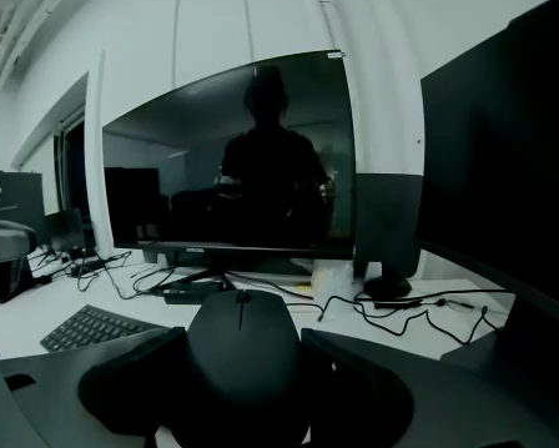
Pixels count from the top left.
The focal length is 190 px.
> Estimate the distance from the camera to the mouse at [238, 377].
A) 11.0 inches B) 2.3 inches C) 1.0 inches D) 5.0 inches
B) 2.3 inches
> Estimate the distance from the camera to pixel [358, 291].
A) 76.5 inches B) 15.8 inches C) 26.7 inches D) 45.2 inches
B) 15.8 inches
> Estimate the distance from the camera to pixel [135, 338].
A) 1.3 inches B) 4.8 inches C) 3.1 inches D) 2.1 inches
D) 2.1 inches
> Estimate the distance from the camera to pixel [357, 262].
A) 17.1 inches B) 8.0 inches
A) 17.1 inches
> Estimate the distance from the camera to pixel [242, 125].
A) 51.3 inches B) 25.2 inches C) 104.7 inches D) 12.4 inches
D) 12.4 inches
> Estimate the distance from the camera to pixel [412, 251].
A) 16.0 inches B) 10.0 inches
A) 16.0 inches
> Tell me the distance between the camera and pixel [105, 174].
A) 8.2 inches B) 15.1 inches
B) 15.1 inches
